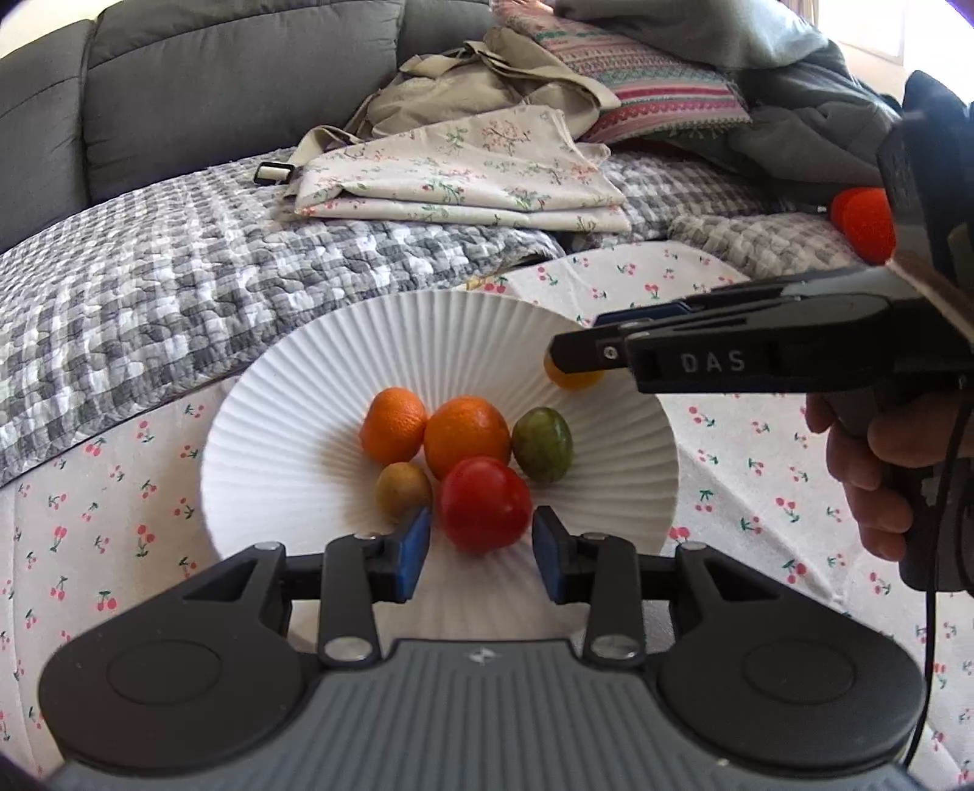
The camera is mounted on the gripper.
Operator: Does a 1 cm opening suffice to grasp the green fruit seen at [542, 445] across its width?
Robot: No
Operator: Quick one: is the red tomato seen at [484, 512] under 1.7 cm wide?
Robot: No
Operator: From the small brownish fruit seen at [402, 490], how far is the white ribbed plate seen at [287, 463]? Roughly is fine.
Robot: Approx. 6 cm
